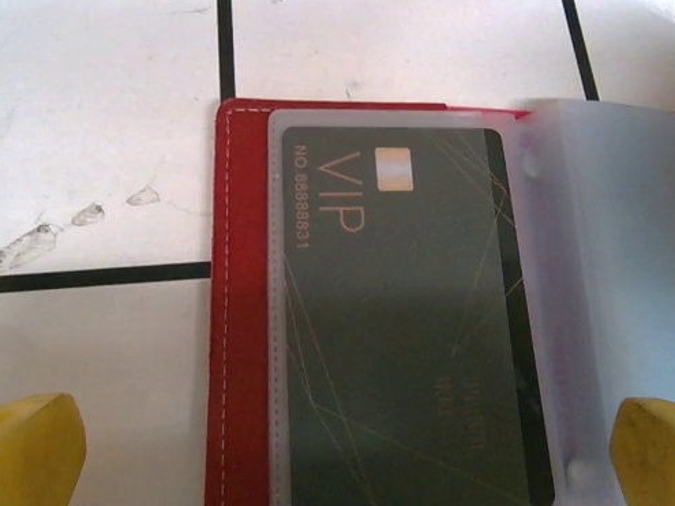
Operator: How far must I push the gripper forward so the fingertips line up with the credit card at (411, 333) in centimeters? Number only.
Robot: 2.5
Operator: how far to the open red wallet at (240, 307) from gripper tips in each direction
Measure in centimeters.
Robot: 2.3 left; 0.4 up; 3.0 forward
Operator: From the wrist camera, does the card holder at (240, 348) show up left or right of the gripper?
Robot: left
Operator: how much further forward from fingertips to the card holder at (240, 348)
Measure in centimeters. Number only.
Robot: 2.4
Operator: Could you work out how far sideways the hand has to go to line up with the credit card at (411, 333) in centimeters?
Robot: 1.4 right
